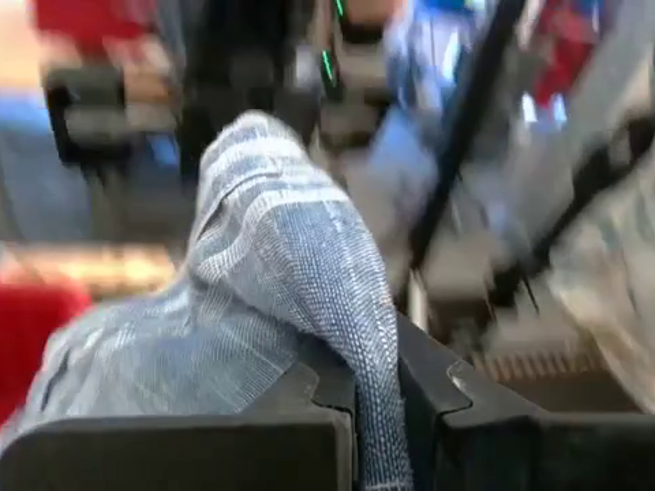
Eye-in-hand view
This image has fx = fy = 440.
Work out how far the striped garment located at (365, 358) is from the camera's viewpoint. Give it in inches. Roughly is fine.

3 in, roughly.

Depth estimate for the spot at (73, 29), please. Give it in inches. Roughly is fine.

72 in, roughly.

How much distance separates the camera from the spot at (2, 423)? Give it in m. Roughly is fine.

About 0.57 m from the camera.

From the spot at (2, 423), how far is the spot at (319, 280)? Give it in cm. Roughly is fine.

Estimated: 68 cm.

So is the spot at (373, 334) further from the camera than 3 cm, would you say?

Yes.

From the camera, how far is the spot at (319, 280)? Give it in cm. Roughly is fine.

8 cm, roughly.

